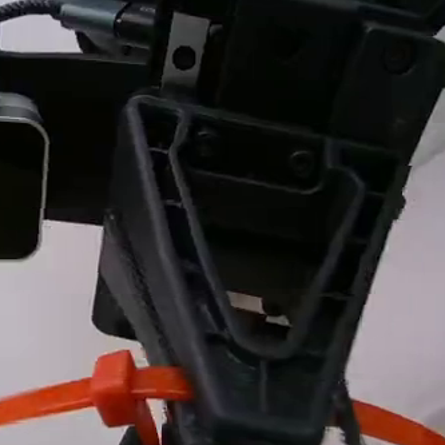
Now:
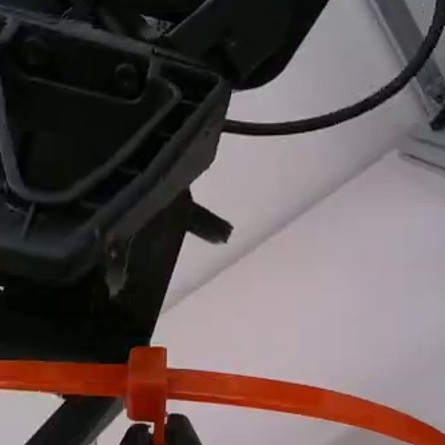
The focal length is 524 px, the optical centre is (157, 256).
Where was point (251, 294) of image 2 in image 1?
hidden
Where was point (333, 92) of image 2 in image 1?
hidden
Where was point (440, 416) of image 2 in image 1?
out of view
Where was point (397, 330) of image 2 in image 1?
out of view
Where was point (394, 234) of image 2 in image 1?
out of view
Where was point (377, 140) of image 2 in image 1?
out of view
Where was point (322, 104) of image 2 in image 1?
hidden
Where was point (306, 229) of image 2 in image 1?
hidden
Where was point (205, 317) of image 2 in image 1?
hidden
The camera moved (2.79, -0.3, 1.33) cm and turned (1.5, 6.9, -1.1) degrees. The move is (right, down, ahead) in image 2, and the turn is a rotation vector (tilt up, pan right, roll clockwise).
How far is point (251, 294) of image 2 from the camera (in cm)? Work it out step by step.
Same point in image 1: hidden, so can't triangulate
Depth ≈ 87.2 cm
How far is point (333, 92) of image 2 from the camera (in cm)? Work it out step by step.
Same point in image 1: hidden, so can't triangulate
Depth ≈ 88.5 cm
